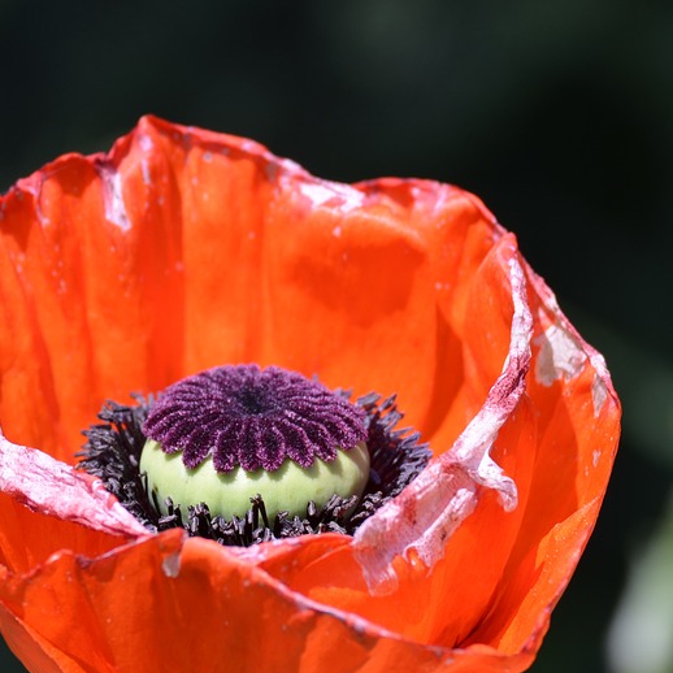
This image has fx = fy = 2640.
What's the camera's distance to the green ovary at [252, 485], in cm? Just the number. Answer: 32.8
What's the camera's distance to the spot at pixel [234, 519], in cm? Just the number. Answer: 33.1
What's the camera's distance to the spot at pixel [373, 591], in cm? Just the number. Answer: 29.6
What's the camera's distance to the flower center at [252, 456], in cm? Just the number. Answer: 32.3
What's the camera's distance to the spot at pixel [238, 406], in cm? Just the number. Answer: 32.8
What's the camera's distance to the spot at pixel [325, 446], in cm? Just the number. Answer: 32.8
